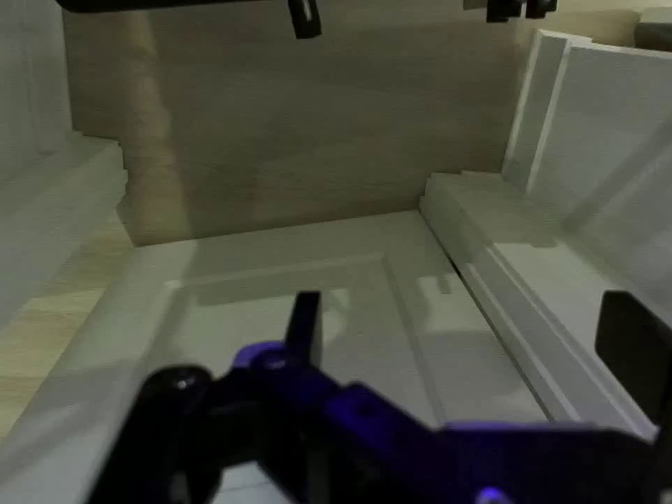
- What is the depth value of pixel [486, 66]?
A. 232.0 cm
B. 114.0 cm
- B. 114.0 cm
- distance pixel [305, 197] and pixel [383, 200]
A. 38.1 cm
B. 19.1 cm
C. 26.9 cm
D. 53.8 cm
- B. 19.1 cm
- Along the camera's optical axis, how much farther is pixel [187, 152] than pixel [650, 75]?
A. 55.3 cm
B. 31.6 cm
- B. 31.6 cm
